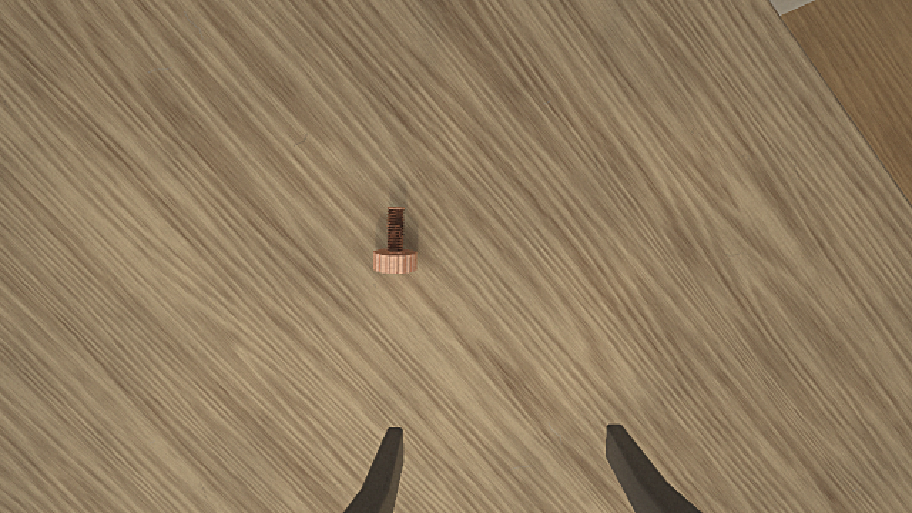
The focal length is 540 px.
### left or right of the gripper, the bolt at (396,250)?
Left.

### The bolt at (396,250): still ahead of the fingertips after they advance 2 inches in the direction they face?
Yes.

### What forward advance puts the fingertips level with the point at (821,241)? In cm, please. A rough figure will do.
Approximately 11 centimetres.

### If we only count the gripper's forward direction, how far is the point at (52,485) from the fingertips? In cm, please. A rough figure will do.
Approximately 11 centimetres.

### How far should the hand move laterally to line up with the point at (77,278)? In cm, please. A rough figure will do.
Left 19 centimetres.

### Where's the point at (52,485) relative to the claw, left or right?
Left.

